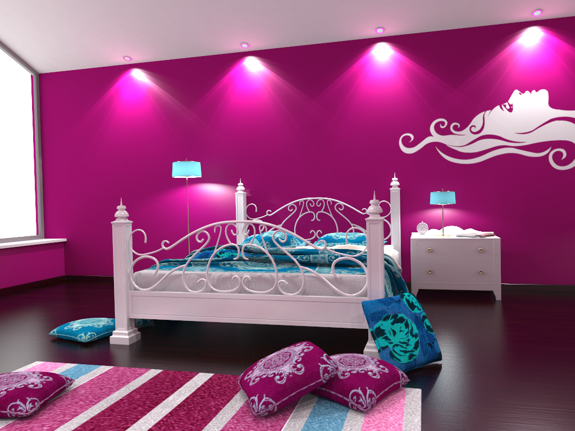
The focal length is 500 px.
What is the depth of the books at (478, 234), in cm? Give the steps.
Endpoints: (456, 235), (494, 234)
True size ≈ 34.1 cm
Size in the image = √((494 - 456)² + (235 - 234)²) = 38 px
Depth = focal length · true size / size in the image = 500 · 34.1 / 38 = 448.7 cm
